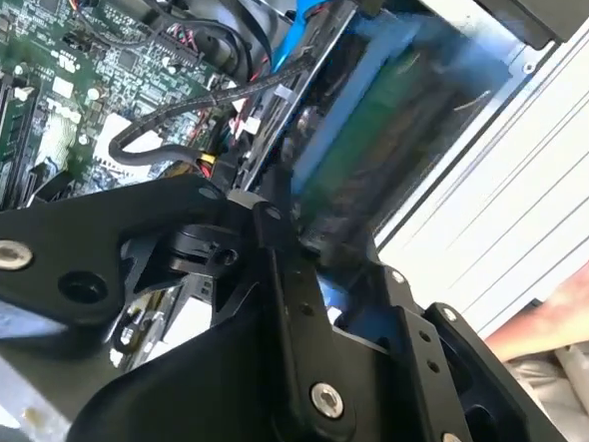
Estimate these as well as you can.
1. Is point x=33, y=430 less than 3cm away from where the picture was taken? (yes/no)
no
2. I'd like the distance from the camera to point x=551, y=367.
86.1cm
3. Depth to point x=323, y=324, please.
8.2cm
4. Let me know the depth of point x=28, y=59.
29.8cm
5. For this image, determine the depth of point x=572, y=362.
81.4cm
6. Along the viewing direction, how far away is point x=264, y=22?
29.4cm
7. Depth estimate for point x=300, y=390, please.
6.4cm
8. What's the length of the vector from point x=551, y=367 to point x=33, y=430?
104.9cm
